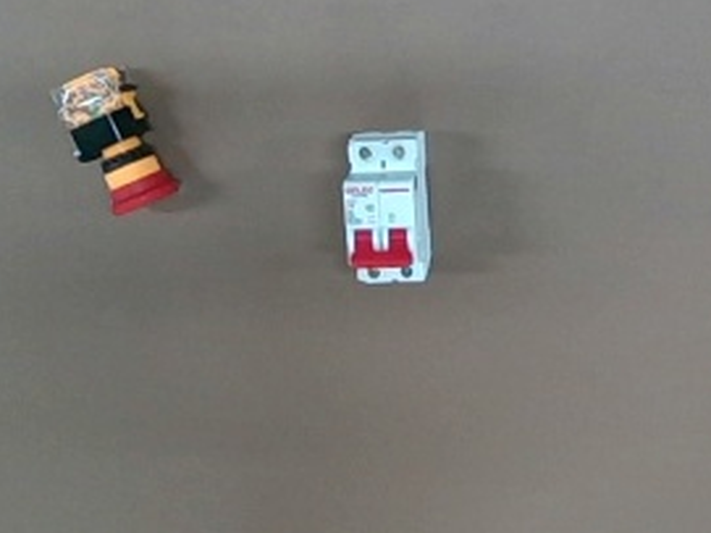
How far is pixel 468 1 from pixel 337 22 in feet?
0.235

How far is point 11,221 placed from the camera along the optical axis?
612mm

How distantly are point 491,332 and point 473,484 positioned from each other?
9.7 cm

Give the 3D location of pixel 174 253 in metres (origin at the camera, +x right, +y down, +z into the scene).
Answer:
(-0.101, -0.009, 0.600)

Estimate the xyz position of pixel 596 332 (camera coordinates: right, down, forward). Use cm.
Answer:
(13.8, 3.7, 57.1)

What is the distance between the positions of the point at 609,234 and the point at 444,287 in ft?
0.321

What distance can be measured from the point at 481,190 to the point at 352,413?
15.5cm

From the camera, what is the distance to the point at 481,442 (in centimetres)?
60.3

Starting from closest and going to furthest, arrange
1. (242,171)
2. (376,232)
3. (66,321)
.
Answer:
(376,232), (242,171), (66,321)

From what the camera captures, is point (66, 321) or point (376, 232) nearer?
point (376, 232)

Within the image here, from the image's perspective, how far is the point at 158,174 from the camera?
22.06 inches

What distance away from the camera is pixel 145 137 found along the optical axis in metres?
0.582

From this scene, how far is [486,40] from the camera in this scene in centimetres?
53.4

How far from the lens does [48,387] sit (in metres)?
0.639

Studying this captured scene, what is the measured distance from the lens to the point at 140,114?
1.853 ft

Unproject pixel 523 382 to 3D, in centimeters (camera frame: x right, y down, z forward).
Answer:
(9.8, 6.6, 58.7)

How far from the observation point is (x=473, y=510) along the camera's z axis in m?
0.616

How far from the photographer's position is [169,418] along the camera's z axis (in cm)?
63.2

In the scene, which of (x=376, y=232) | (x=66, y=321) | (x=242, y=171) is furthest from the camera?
(x=66, y=321)

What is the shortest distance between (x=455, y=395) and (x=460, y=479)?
5.4 cm

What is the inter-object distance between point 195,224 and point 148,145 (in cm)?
5.3

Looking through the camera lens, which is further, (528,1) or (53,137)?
(53,137)

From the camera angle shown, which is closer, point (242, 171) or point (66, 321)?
point (242, 171)
